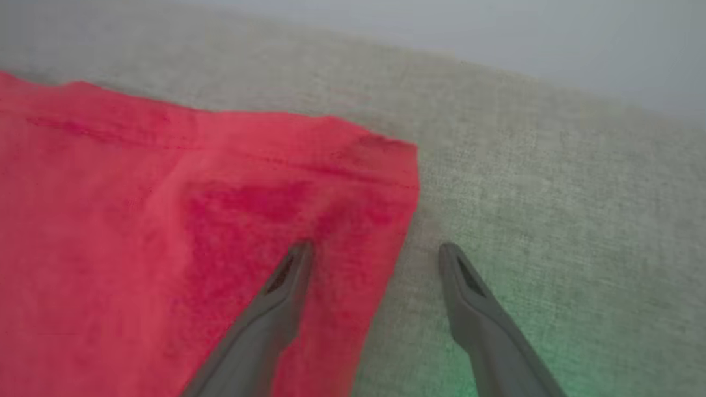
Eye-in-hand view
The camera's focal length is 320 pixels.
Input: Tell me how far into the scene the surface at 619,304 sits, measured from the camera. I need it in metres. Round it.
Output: 0.11
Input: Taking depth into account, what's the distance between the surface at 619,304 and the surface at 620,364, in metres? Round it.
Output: 0.02
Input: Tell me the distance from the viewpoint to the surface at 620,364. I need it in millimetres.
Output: 104
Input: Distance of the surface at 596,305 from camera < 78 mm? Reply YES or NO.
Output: NO
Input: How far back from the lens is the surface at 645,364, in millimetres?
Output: 103
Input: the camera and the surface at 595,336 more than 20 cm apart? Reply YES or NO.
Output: NO
